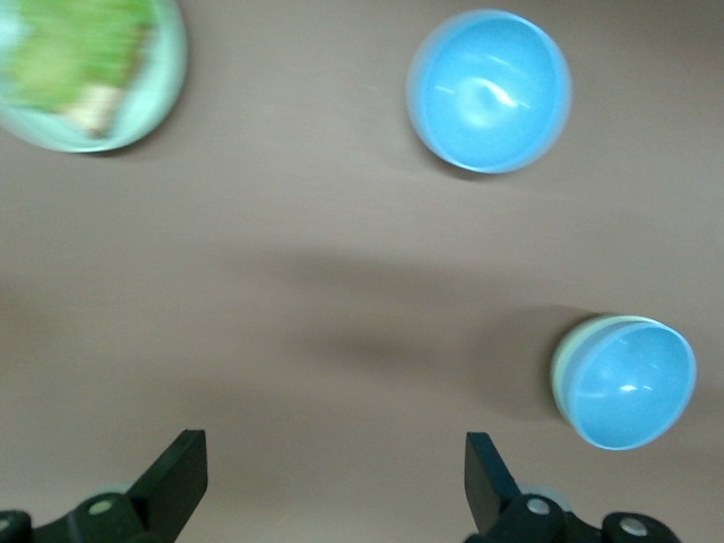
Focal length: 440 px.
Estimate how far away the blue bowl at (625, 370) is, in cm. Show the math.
True size: about 13.6 cm
Opposite edges: (623, 316), (623, 449)
Size in pixels = 449 - 316 = 133 px
Distance = focal length * true size / size in pixels = 440 * 13.6 / 133 = 45.0 cm
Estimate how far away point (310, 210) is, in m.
0.46
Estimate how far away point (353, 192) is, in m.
0.46
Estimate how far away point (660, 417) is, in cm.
44.8
